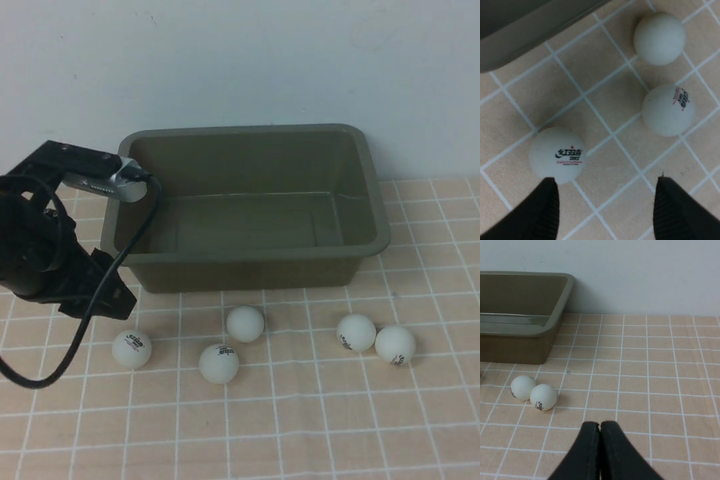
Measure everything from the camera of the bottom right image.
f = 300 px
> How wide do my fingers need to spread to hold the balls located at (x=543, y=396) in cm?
4
